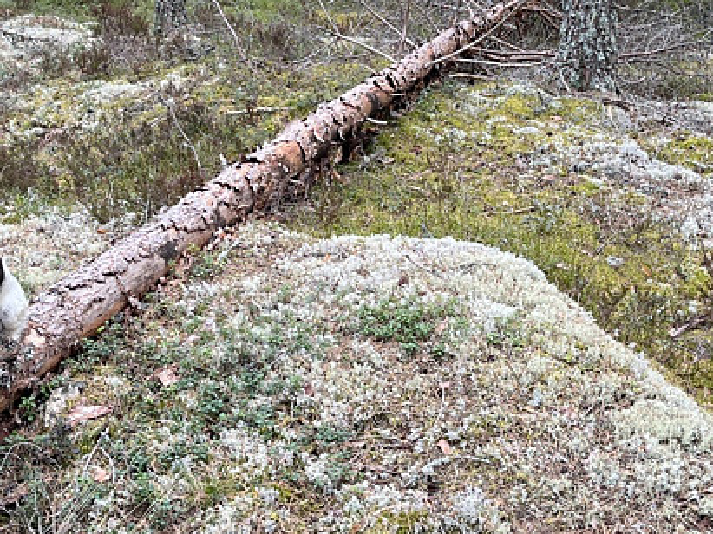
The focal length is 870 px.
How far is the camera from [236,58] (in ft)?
44.1

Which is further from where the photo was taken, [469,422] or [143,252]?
[143,252]

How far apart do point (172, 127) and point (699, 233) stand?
575cm

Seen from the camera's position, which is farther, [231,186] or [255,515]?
[231,186]

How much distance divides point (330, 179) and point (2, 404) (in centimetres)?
463

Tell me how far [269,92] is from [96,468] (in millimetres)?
7328

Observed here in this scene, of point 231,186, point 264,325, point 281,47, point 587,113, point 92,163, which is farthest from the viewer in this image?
point 281,47

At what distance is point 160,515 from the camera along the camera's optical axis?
4327 mm

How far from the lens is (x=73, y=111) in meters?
11.2

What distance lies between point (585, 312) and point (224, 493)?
2959 millimetres

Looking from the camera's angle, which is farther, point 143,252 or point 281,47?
point 281,47

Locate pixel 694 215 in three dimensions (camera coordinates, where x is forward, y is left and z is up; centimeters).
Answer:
(829, -321, 51)

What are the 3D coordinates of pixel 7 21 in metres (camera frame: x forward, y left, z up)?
(17.51, 7.30, 5.15)

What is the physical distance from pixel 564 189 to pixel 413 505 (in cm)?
499

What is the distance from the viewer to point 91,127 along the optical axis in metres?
10.5

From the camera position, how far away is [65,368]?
536 centimetres

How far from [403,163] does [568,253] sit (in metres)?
2.52

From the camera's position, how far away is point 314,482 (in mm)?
4597

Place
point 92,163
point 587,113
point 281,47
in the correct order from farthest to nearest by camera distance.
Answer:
point 281,47, point 587,113, point 92,163

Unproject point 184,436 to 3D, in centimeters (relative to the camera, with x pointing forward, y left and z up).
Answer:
(484, 94, -90)

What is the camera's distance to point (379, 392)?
5.18 m

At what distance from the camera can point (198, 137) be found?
31.2 ft

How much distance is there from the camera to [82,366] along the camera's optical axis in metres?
5.41
